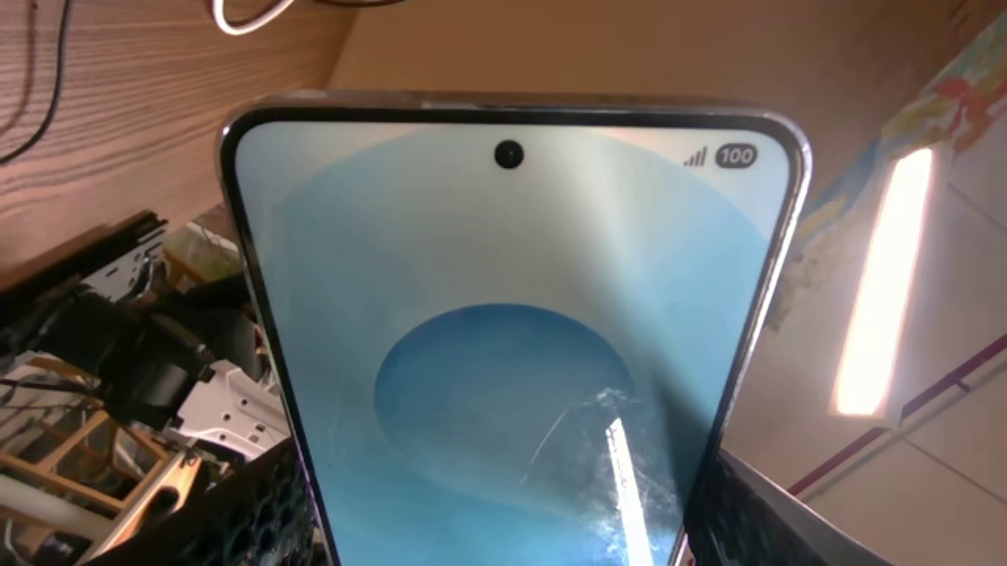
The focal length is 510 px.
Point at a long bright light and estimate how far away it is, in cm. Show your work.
Position in the image: (872, 335)
Edges: (856, 414), (914, 151)
Apparent size = √((914 - 856)² + (414 - 151)²) = 269 px
Physical size ≈ 108.8 cm
Depth = focal length × physical size / apparent size = 510 × 108.8 / 269 = 206.3 cm
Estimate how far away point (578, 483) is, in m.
0.093
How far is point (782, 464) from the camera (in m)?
2.561
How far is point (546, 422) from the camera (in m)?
0.086
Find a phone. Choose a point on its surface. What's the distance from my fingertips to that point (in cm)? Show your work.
Where the fingertips would meet: pixel (499, 464), depth ≈ 9.5 cm
Phone: pixel (512, 258), depth ≈ 7.1 cm
Ahead = object depth - fingertip depth = 7.1 - 9.5 = -2.4 cm
Right of the fingertips ≈ 0.2 cm
Down from the fingertips ≈ -3.7 cm
Distance = √(ahead² + right² + down²) = √((-2.4)² + 0.2² + (-3.7)²) = 4.4 cm
